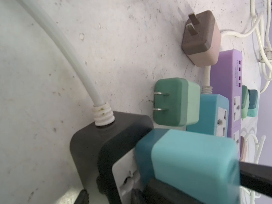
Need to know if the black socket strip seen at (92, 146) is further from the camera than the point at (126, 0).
no
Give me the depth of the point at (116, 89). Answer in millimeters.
125mm
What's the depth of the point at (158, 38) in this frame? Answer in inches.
6.5in
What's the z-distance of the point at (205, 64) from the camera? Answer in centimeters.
21.4cm
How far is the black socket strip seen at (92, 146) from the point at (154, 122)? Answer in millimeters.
91mm
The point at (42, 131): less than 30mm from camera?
no
